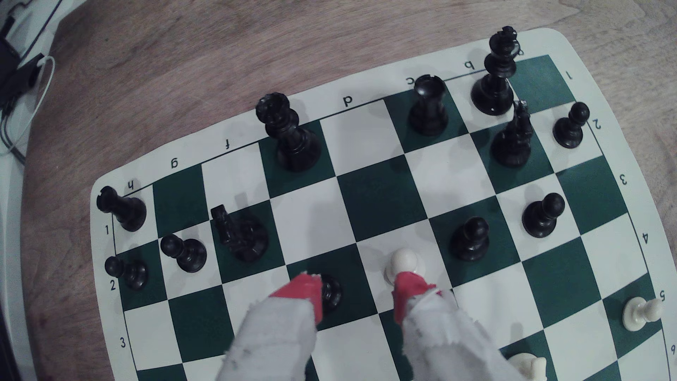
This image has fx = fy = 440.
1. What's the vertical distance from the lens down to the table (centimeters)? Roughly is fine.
21 cm.
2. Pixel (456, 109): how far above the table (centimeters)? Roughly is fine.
0 cm.
